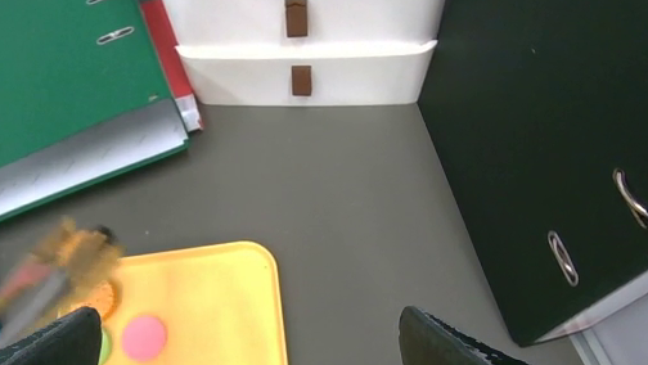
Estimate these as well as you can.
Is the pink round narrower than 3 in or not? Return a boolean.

true

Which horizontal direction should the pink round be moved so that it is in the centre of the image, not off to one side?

right

